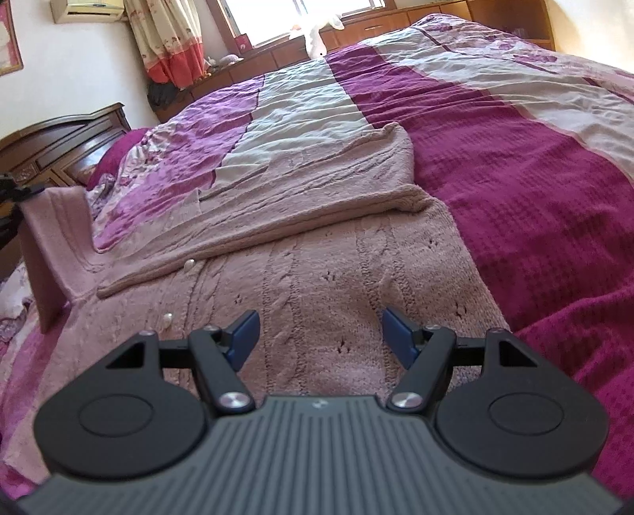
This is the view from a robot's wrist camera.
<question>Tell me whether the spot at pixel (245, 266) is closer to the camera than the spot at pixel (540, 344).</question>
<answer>no</answer>
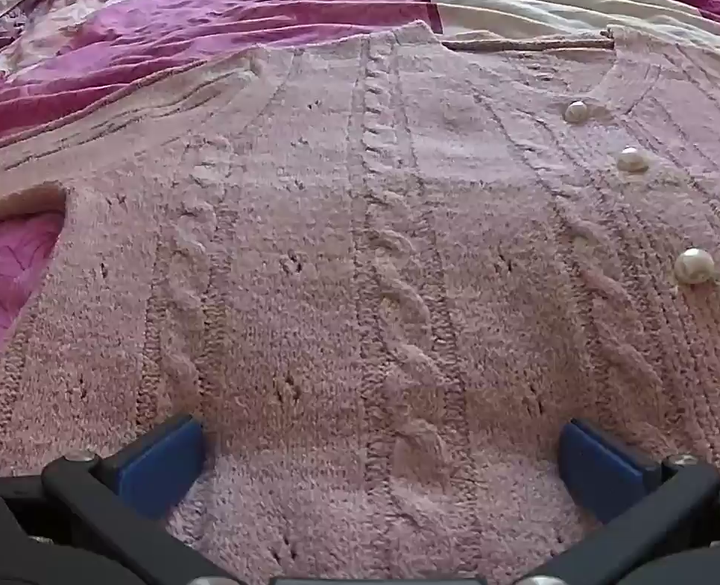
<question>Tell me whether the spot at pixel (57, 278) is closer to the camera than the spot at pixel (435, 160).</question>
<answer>yes</answer>
